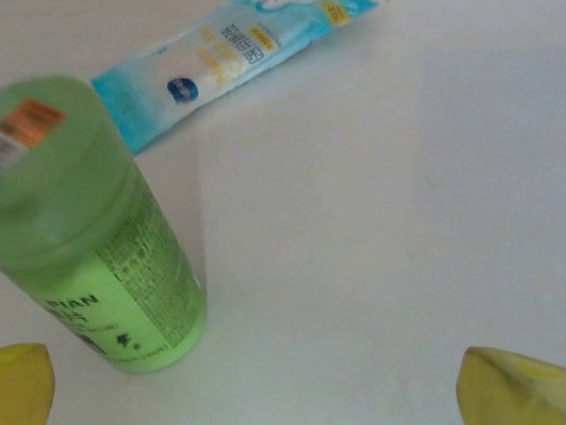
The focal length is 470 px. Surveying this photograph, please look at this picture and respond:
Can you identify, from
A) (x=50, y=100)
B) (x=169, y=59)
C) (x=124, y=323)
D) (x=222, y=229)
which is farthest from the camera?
(x=169, y=59)

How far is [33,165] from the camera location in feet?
0.34

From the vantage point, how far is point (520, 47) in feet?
0.88

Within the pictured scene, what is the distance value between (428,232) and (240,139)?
110mm

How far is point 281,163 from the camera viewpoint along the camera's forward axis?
0.785 feet

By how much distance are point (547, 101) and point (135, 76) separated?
0.24 m

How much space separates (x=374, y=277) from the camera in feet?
0.64

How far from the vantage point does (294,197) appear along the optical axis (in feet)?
0.74

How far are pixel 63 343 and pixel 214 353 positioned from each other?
6.8cm

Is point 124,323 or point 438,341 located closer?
point 124,323

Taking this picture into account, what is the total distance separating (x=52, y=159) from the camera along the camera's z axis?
10.3cm

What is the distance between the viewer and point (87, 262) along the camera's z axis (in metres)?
0.12

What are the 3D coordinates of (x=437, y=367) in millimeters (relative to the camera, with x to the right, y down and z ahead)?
(55, 55, 170)

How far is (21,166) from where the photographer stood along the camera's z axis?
0.10 meters

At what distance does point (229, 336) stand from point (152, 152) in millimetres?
122

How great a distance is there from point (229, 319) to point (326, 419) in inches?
2.13

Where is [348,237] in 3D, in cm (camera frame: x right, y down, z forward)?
(2.9, 1.1, 20.8)

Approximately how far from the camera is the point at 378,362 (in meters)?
0.17

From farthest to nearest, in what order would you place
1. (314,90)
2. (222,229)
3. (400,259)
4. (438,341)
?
(314,90) → (222,229) → (400,259) → (438,341)

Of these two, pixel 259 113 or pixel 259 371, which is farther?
pixel 259 113

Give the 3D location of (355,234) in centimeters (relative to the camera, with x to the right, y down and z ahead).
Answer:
(3.2, 1.0, 20.8)

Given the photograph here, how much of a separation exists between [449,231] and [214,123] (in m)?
0.14

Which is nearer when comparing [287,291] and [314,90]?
[287,291]
